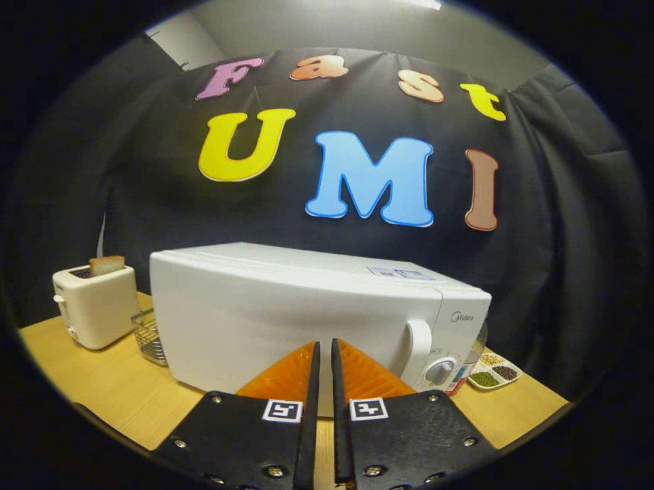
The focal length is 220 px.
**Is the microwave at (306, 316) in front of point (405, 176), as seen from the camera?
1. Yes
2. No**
1

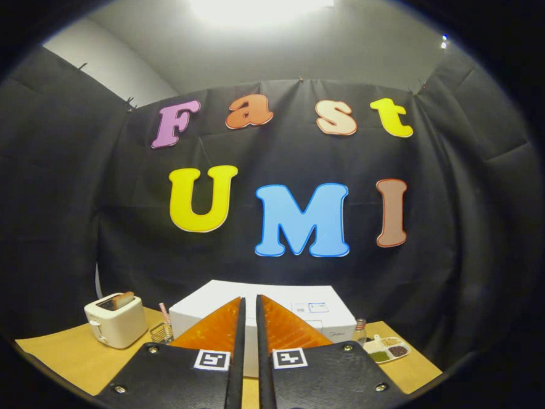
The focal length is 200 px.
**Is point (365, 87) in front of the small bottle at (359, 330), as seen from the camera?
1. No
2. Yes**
1

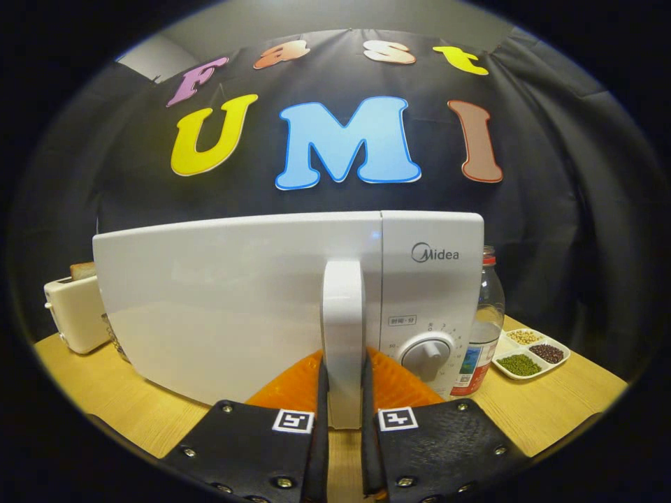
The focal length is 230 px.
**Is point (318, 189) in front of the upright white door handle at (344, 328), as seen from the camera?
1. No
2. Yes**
1

